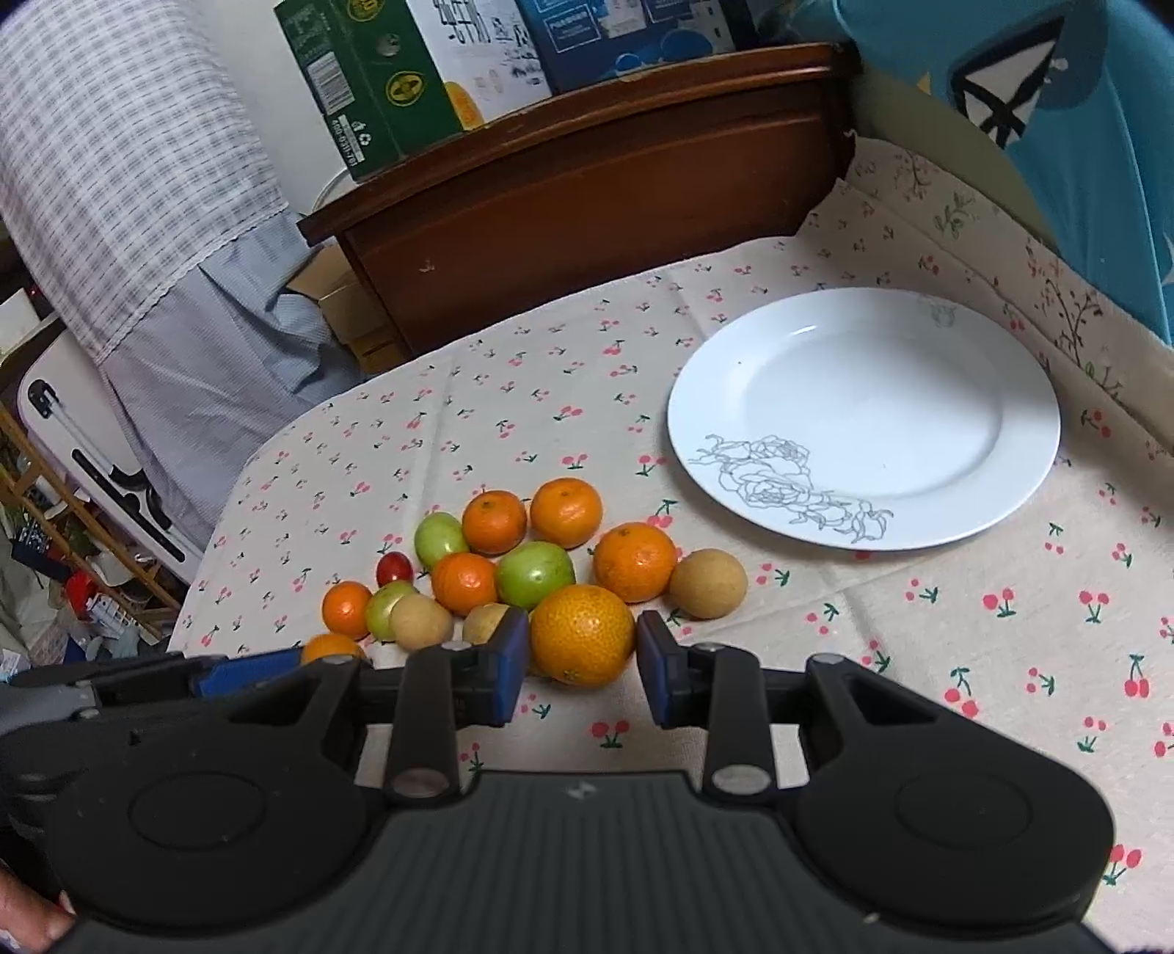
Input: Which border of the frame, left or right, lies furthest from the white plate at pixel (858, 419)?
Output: left
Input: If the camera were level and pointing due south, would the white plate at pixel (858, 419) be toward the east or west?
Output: west
